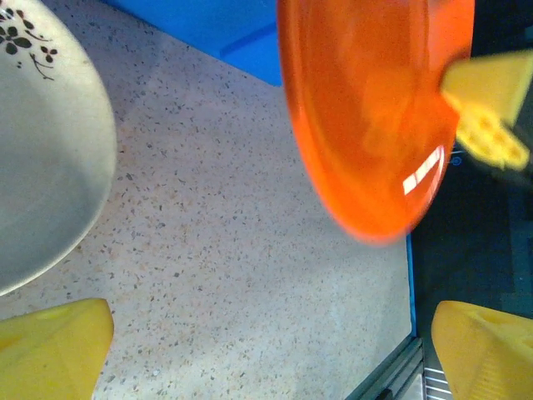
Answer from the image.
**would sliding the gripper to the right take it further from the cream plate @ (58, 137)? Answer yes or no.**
Yes

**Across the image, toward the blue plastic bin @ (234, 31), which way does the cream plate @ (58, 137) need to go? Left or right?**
right

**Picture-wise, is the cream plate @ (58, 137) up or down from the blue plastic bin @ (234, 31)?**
down

